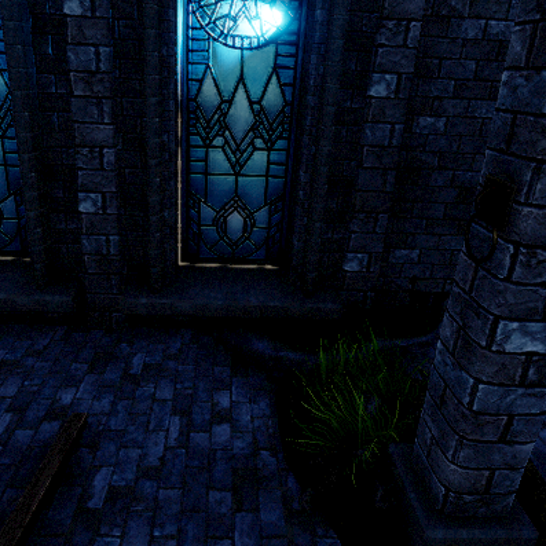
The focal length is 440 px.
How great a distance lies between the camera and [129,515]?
324 cm

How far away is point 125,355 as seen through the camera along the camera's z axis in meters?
4.85

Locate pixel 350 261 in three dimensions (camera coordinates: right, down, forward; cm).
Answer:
(87, -15, 519)

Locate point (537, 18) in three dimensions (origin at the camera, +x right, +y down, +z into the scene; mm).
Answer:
(1181, -1153, 1980)

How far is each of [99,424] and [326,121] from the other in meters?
3.52

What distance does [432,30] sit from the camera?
4.26 metres

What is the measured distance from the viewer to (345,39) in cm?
420

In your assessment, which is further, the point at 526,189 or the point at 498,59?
the point at 498,59

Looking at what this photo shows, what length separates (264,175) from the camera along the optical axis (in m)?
5.10

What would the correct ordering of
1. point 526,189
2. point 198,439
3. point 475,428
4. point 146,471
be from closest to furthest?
point 526,189 → point 475,428 → point 146,471 → point 198,439

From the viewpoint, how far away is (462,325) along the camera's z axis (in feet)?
8.62

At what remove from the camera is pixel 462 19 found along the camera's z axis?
4247 mm

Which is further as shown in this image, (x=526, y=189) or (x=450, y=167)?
(x=450, y=167)

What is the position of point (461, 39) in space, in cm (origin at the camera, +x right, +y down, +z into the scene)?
(185, -233, 432)

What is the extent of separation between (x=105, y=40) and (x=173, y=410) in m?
3.57

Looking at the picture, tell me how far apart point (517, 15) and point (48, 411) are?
451 cm

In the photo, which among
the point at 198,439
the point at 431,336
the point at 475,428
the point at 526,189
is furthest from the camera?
the point at 431,336

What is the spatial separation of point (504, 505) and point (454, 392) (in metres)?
0.82

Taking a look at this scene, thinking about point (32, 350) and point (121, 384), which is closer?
point (121, 384)

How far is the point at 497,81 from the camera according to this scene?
14.9 feet

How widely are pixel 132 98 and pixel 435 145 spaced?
10.6ft

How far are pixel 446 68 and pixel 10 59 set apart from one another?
4.22 meters

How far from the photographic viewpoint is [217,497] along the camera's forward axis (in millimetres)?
3450
